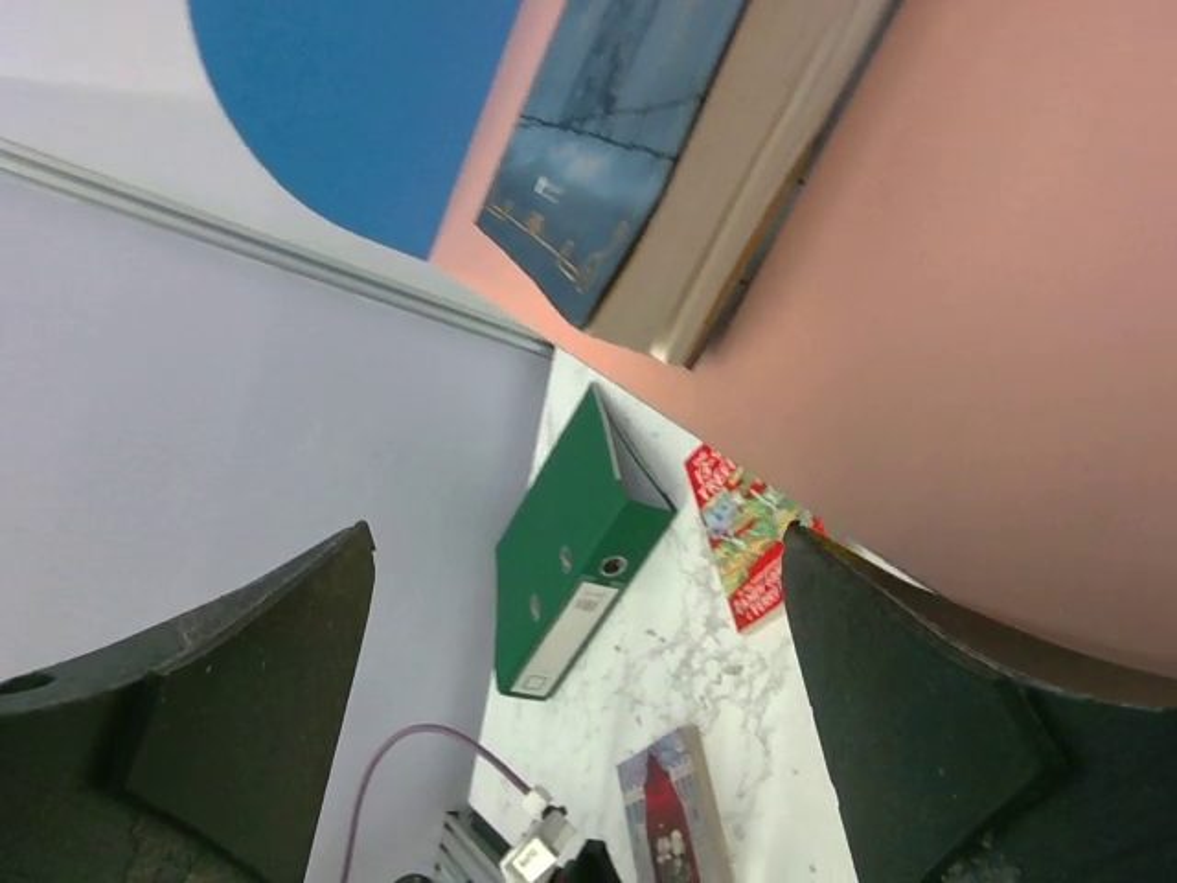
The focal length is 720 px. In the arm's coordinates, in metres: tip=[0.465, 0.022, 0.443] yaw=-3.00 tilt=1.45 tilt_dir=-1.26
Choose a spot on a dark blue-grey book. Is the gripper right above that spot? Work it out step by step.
Dark blue-grey book: at (628, 72)
Where the gripper would land: (659, 564)
Offset right in the image: about 0.031 m, after correcting for the viewing angle (in raw pixels, the point is left of the landing spot)
Offset up in the image: about 0.114 m
Image right, in the arm's axes = (cos(yaw), sin(yaw)) = (cos(-3.00), sin(-3.00)) = (-0.990, -0.141)
Image up, in the arm's axes = (-sin(yaw), cos(yaw)) = (0.141, -0.990)
Move = offset right * image right + offset up * image up = 0.031 * (-0.990, -0.141) + 0.114 * (0.141, -0.990) = (-0.015, -0.117) m
Goal = tip + move = (0.465, 0.022) + (-0.015, -0.117) = (0.450, -0.095) m
Length of the move = sqrt((-0.015)^2 + (-0.117)^2) = 0.118 m
Lined up (within 0.02 m)? 0.118 >= 0.02, so no
